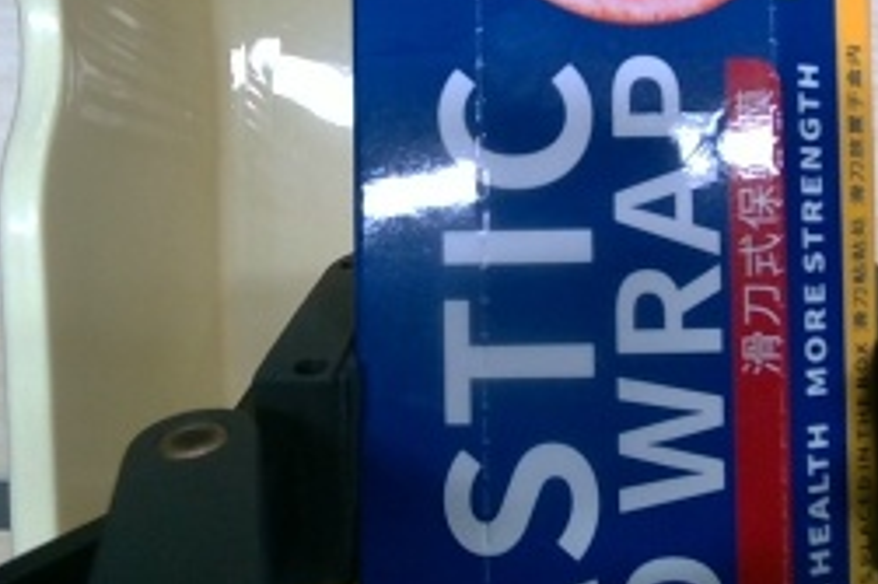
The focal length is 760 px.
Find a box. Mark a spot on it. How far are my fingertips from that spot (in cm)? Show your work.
Where the fingertips would meet: pixel (586, 302), depth ≈ 11.4 cm
Box: pixel (617, 260), depth ≈ 7.8 cm
Ahead = object depth - fingertip depth = 7.8 - 11.4 = -3.6 cm
Right of the fingertips ≈ 0.0 cm
Down from the fingertips ≈ -0.7 cm
Straight-line distance = √(ahead² + right² + down²) = √((-3.6)² + 0.0² + (-0.7)²) = 3.7 cm
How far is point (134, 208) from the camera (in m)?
0.233
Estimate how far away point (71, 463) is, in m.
0.186
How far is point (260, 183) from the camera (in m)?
0.329
